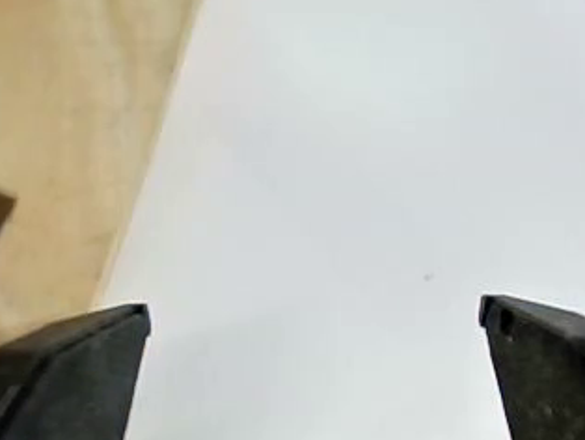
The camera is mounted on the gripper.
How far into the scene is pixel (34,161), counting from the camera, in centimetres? About 13.6 cm.
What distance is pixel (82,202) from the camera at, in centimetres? About 13.6 cm.
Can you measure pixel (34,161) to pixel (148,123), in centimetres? About 3.0 cm.
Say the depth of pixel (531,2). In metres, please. About 0.332 m.
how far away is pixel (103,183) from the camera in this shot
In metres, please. About 0.140 m.
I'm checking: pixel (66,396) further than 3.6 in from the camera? No.
